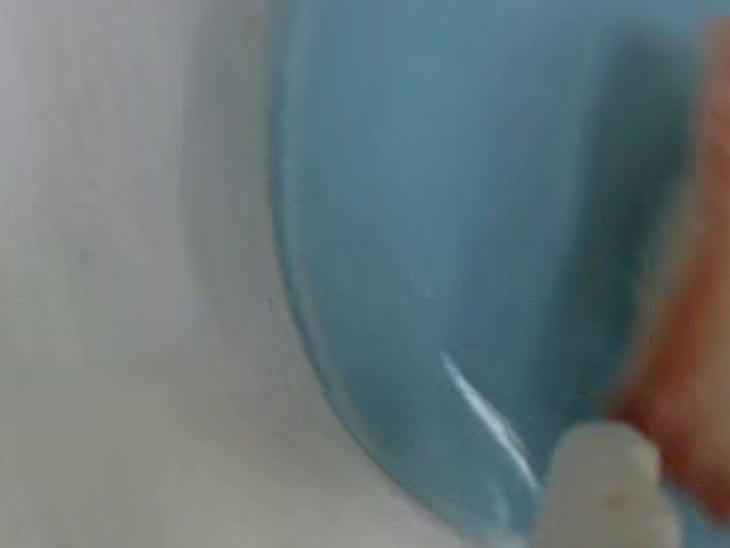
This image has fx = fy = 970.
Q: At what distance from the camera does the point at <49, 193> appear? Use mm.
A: It's about 153 millimetres away.
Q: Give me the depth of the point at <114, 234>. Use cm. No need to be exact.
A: Around 16 centimetres.
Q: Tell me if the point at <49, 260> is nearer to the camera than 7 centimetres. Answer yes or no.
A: no
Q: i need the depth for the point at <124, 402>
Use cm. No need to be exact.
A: 17 centimetres.
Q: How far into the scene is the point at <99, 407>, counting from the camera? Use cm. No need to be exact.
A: Roughly 17 centimetres.
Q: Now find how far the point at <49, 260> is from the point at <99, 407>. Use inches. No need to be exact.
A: Best guess: 1 inch.
